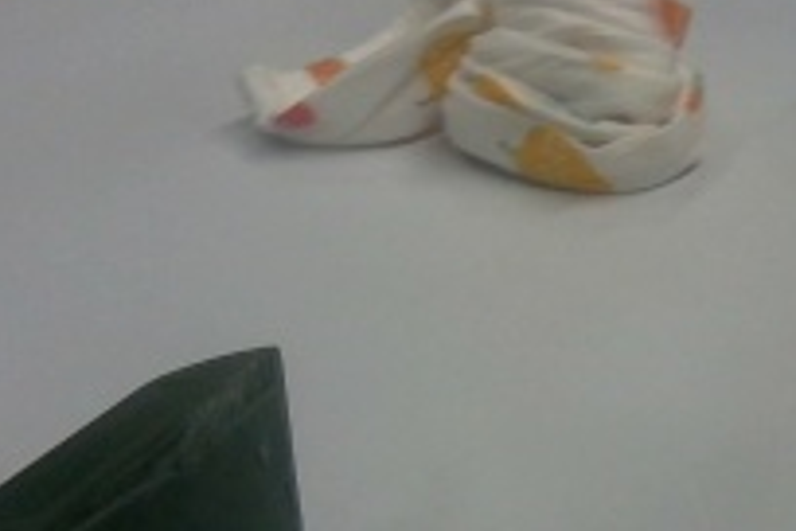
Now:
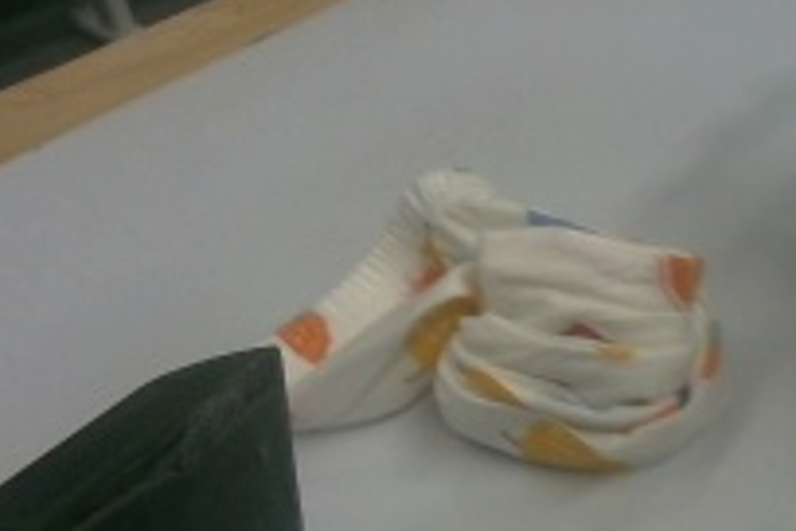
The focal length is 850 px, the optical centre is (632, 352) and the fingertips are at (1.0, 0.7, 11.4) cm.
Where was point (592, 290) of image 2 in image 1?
[589, 9]
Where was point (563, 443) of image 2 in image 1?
[556, 149]
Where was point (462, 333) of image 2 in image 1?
[470, 51]
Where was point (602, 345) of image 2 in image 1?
[595, 55]
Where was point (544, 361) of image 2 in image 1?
[542, 67]
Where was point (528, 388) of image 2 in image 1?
[528, 96]
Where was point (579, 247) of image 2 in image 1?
out of view
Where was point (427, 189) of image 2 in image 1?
out of view
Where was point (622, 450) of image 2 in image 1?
[608, 160]
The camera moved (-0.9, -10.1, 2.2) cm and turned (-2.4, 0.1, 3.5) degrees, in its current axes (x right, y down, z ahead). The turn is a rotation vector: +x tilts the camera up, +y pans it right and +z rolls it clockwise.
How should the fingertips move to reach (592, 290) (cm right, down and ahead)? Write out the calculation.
Same point in image 1: (589, 9)
Lens distortion: small
With the camera's turn undone = (589, 9) rotated by (2.4, -0.1, -3.5) degrees = (564, -30)
Parallax in y = -30 - 290 = -320 px
Pixels from centre = -30 - 352 = -382 px
Depth = (focal length * move down - pixels from centre * move ahead) / parallax = (850 * (-10.1) - (-382) * 2.2) / (-320) = (-8585 - (-840.4)) / (-320) = -7744.6 / (-320) = 24.2 cm
Right of the camera = (x - centre x) * depth / focal length = (592 - 632) * 24.2 / 850 = -1.1 cm
Down from the camera = (y - centre y) * depth / focal length = (290 - 352) * 24.2 / 850 = -1.8 cm
From the fingertips = (right, down, depth) - fingertips = (-1.1, -1.8, 24.2) - (1.0, 0.7, 11.4) = (-2.1, -2.5, 12.8) cm
Between the fingers? no
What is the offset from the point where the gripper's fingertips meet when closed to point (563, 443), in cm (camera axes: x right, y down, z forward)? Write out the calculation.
Same point in image 1: (556, 149)
Lens distortion: small
With the camera's turn undone = (556, 149) rotated by (2.4, -0.1, -3.5) degrees = (540, 116)
Parallax in y = 116 - 443 = -327 px
Pixels from centre = 116 - 352 = -236 px
Depth = (focal length * move down - pixels from centre * move ahead) / parallax = (850 * (-10.1) - (-236) * 2.2) / (-327) = (-8585 - (-519.2)) / (-327) = -8065.8 / (-327) = 24.7 cm
Right of the camera = (x - centre x) * depth / focal length = (563 - 632) * 24.7 / 850 = -2.0 cm
Down from the camera = (y - centre y) * depth / focal length = (443 - 352) * 24.7 / 850 = 2.6 cm
From the fingertips = (right, down, depth) - fingertips = (-2.0, 2.6, 24.7) - (1.0, 0.7, 11.4) = (-3.0, 1.9, 13.3) cm
Between the fingers? no
